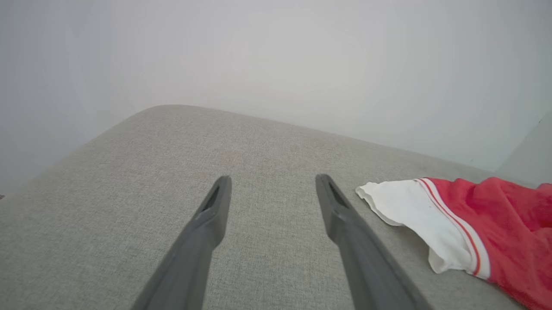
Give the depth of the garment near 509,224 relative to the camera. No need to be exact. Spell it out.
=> twenty-three centimetres
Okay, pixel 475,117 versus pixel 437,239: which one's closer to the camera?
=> pixel 437,239
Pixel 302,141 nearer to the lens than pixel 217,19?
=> yep
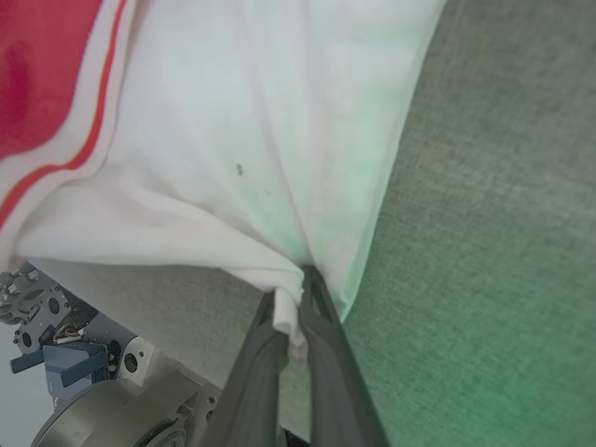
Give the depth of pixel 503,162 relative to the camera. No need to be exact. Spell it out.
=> seven centimetres
